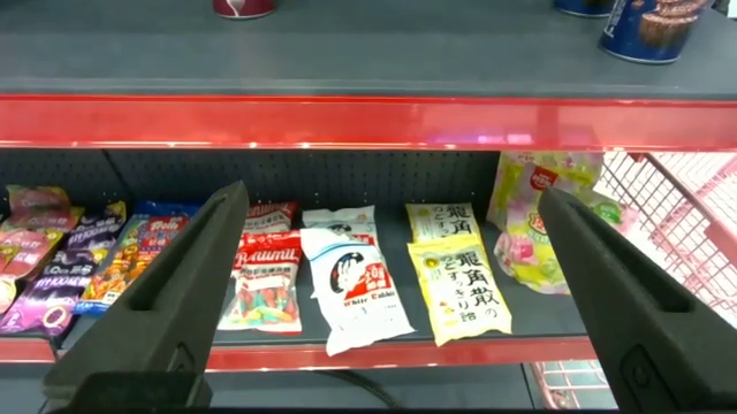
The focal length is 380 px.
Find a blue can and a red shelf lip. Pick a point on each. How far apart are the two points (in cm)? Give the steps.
Blue can: pixel (651, 23), depth ≈ 30.7 cm
Red shelf lip: pixel (47, 121), depth ≈ 28.2 cm
Gap across the image ≈ 47.3 cm
Depth gap = 30.7 − 28.2 = 2.5 cm
Straight-line distance = √(gap across the image² + depth gap²) = √(47.3² + 2.5²) = 47.4 cm
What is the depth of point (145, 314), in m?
0.077
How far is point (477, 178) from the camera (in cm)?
69.4
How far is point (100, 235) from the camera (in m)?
0.667
